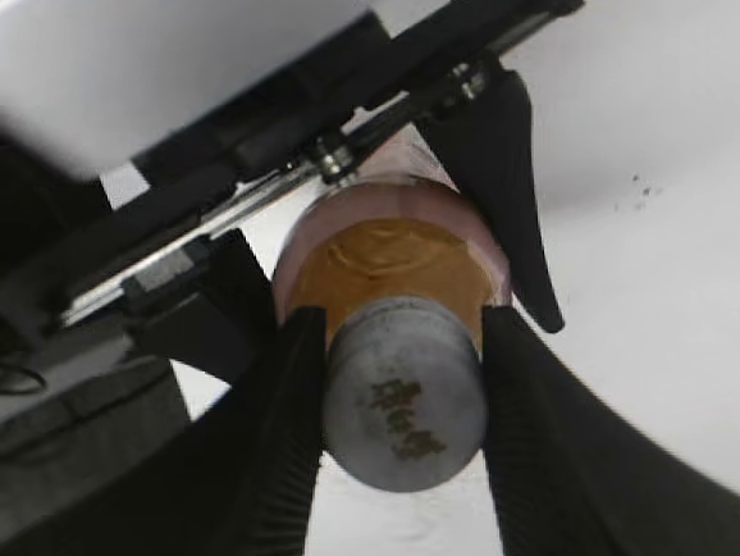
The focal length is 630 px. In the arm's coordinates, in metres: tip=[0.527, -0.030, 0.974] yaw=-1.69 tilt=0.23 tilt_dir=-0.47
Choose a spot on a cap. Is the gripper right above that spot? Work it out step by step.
Cap: at (400, 414)
Going straight down, the gripper lands at: (406, 356)
Gap right in the picture ~ -0.003 m
Gap up in the picture ~ 0.001 m
Picture right, in the arm's axes = (cos(yaw), sin(yaw)) = (cos(-1.69), sin(-1.69)) = (-0.119, -0.993)
Picture up, in the arm's axes = (-sin(yaw), cos(yaw)) = (0.993, -0.119)
Move = gap right * picture right + gap up * picture up = -0.003 * (-0.119, -0.993) + 0.001 * (0.993, -0.119) = (0.001, 0.003) m
Target = tip + move = (0.527, -0.030) + (0.001, 0.003) = (0.528, -0.027) m
Distance to move = sqrt(0.001**2 + 0.003**2) = 0.003 m
Lined up (within 0.02 m)? 0.003 < 0.02, so yes
